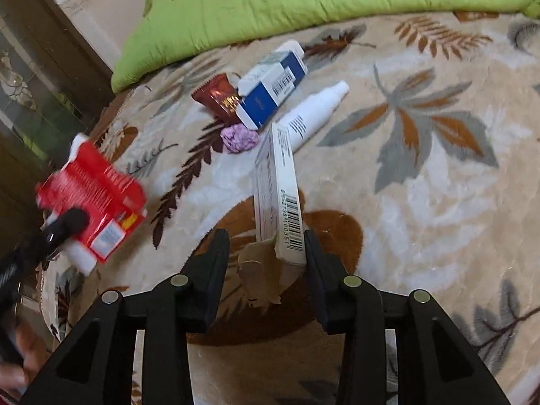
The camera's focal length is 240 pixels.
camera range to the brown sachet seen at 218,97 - 25.0cm
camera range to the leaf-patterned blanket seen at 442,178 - 13.3cm
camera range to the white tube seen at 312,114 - 19.7cm
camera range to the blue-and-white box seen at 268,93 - 23.4cm
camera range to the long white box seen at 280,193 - 12.5cm
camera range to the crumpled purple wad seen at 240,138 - 22.4cm
